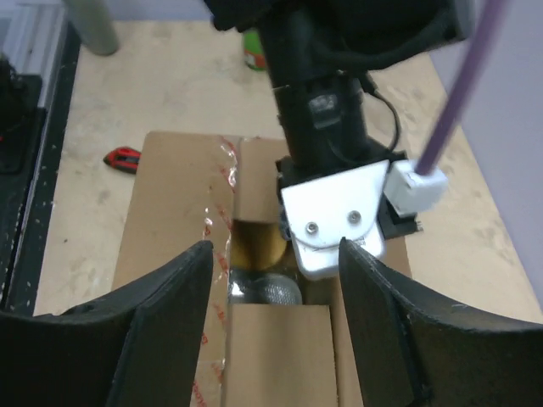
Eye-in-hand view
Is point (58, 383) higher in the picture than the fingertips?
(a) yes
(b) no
b
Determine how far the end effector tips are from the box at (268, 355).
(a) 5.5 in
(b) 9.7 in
a
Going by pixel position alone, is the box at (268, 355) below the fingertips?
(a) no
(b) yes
b
